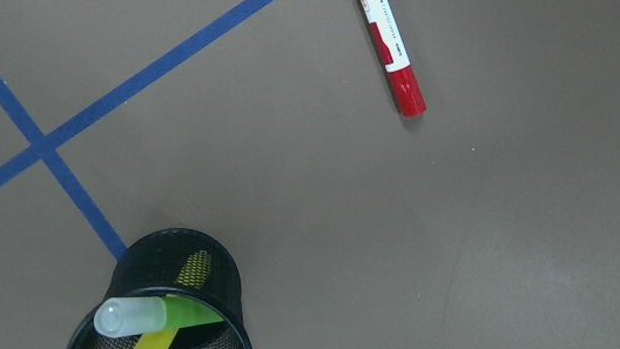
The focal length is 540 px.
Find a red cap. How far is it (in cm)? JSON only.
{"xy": [402, 80], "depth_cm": 33.5}
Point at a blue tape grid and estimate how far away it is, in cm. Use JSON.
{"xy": [45, 145], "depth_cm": 33.1}
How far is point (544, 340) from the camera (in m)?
0.369
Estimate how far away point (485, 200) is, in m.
0.358
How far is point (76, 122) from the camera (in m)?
0.331
